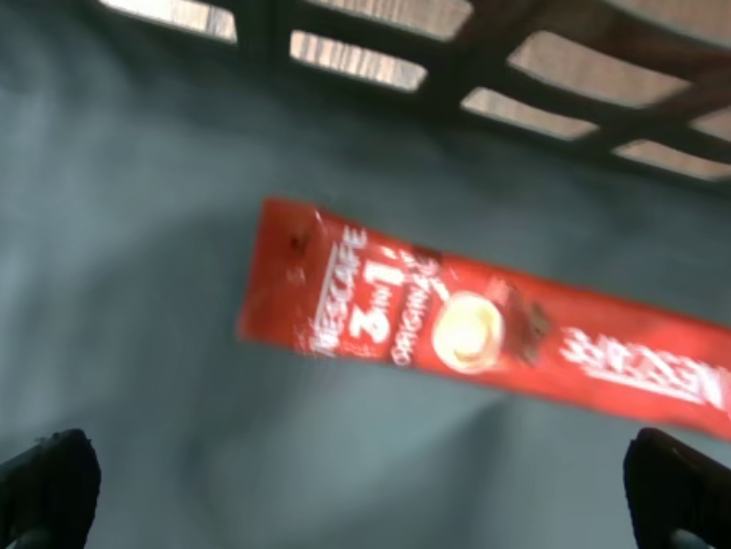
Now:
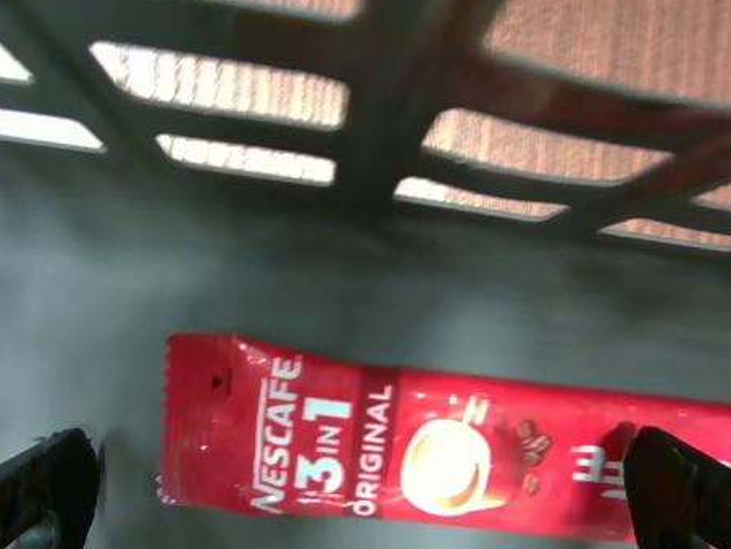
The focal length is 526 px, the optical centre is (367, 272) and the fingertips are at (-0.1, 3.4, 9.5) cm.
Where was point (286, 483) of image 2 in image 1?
[342, 331]
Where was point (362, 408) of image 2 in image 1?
[411, 277]
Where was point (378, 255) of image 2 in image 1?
[433, 160]
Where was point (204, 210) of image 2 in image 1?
[299, 104]
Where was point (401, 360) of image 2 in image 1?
[440, 250]
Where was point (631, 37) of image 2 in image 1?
out of view
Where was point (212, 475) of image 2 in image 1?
[281, 318]
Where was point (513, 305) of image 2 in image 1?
[532, 214]
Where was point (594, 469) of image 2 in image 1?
[579, 349]
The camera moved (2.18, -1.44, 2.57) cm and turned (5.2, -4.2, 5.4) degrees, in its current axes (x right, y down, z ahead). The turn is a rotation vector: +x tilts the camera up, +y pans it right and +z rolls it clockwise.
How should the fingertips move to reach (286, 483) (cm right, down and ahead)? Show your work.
Match in image 1: (342, 331)
Lens distortion: small
With the camera's turn undone = (342, 331) rotated by (-5.2, 4.2, -5.4) degrees = (388, 380)
Parallax in y = 380 - 483 = -103 px
Pixels from centre = 380 - 272 = 108 px
Depth = (focal length × move down - pixels from centre × move ahead) / parallax = (526 × (-1.44) - 108 × 2.57) / (-103) = (-757.44 - 277.56) / (-103) = -1035 / (-103) = 10.0 cm
Right of the camera = (x - centre x) × depth / focal length = (286 - 367) × 10.0 / 526 = -1.5 cm
Down from the camera = (y - centre y) × depth / focal length = (483 - 272) × 10.0 / 526 = 4.0 cm
Offset = (right, down, depth) - fingertips = (-1.5, 4.0, 10.0) - (-0.1, 3.4, 9.5) = (-1.4, 0.6, 0.5) cm
Is that point where the fingertips would close? yes
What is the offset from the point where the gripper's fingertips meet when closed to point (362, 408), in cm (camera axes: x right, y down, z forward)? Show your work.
Match in image 1: (411, 277)
Lens distortion: small
With the camera's turn undone = (411, 277) rotated by (-5.2, 4.2, -5.4) degrees = (453, 319)
Parallax in x = 453 - 362 = 91 px
Pixels from centre = 453 - 367 = 86 px
Depth = (focal length × move right - pixels from centre × move ahead) / parallax = (526 × 2.18 - 86 × 2.57) / 91 = (1146.68 - 221.02) / 91 = 925.66 / 91 = 10.2 cm
Right of the camera = (x - centre x) × depth / focal length = (362 - 367) × 10.2 / 526 = -0.1 cm
Down from the camera = (y - centre y) × depth / focal length = (408 - 272) × 10.2 / 526 = 2.6 cm
Offset = (right, down, depth) - fingertips = (-0.1, 2.6, 10.2) - (-0.1, 3.4, 9.5) = (0.0, -0.8, 0.7) cm
Is that point where the fingertips would close? maybe
